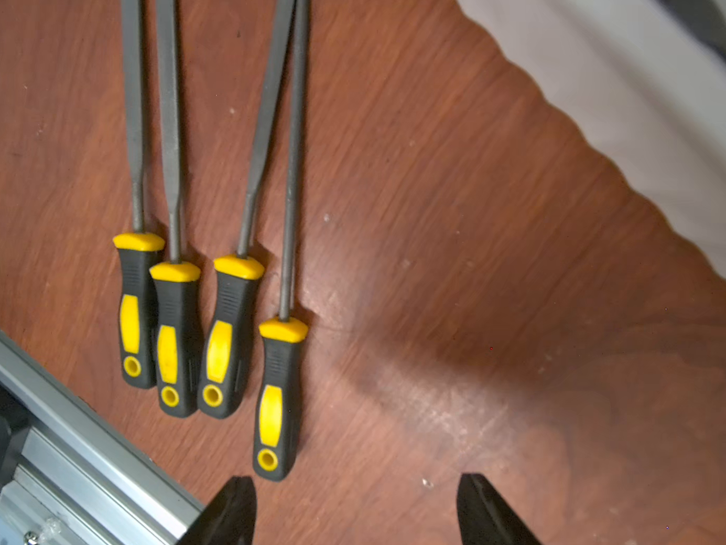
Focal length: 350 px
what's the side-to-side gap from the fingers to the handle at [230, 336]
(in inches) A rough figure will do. Roughly 2in to the left for the handle at [230, 336].
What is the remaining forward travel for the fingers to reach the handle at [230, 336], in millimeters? Approx. 48mm.
